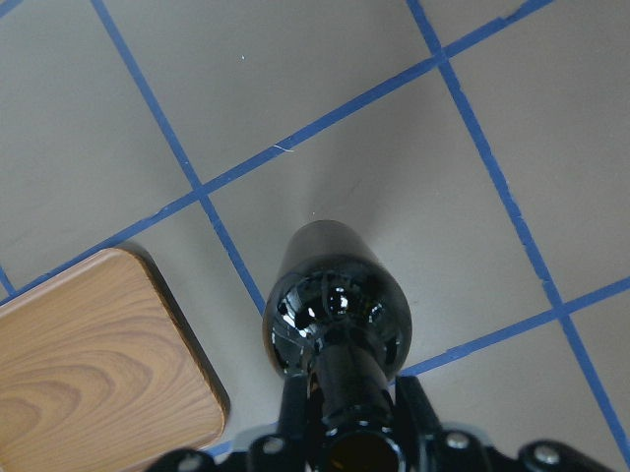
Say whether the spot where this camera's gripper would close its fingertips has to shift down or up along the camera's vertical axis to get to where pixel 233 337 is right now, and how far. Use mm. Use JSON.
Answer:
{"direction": "down", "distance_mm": 43}

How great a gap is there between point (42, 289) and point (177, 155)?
209 mm

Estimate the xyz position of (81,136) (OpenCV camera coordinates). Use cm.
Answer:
(-22.8, -9.7, 44.3)

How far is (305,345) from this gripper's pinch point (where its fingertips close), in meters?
0.04

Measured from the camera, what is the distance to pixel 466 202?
0.40m

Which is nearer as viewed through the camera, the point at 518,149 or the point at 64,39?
the point at 518,149

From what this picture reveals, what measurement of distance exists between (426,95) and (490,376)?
25.8 cm

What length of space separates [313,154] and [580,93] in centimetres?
22.3

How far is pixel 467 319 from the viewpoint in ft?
1.36

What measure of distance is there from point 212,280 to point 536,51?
0.35 metres

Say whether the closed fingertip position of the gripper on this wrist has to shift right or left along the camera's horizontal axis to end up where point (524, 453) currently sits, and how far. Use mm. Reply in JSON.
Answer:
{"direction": "right", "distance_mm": 37}

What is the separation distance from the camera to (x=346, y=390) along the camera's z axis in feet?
0.47

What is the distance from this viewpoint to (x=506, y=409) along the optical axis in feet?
1.38

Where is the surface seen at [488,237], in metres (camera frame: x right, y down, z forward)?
(0.149, 0.001, 0.398)

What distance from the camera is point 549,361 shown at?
408 mm

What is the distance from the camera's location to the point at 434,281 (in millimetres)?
412

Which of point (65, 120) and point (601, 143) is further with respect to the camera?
point (65, 120)

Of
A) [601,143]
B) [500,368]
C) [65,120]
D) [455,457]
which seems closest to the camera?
[455,457]

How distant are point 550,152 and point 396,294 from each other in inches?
9.60

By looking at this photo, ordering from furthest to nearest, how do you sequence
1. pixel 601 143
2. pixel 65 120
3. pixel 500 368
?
1. pixel 65 120
2. pixel 500 368
3. pixel 601 143

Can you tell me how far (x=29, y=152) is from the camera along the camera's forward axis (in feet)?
1.49

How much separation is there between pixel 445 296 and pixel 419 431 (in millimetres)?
304

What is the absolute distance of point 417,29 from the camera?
0.38 meters

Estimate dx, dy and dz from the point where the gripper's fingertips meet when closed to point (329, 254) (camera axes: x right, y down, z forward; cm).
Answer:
(-0.6, -4.9, 7.0)

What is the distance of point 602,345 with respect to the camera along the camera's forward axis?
39.8 cm

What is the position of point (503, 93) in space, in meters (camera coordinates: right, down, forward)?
(0.153, -0.117, 0.376)

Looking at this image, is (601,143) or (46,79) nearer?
(601,143)
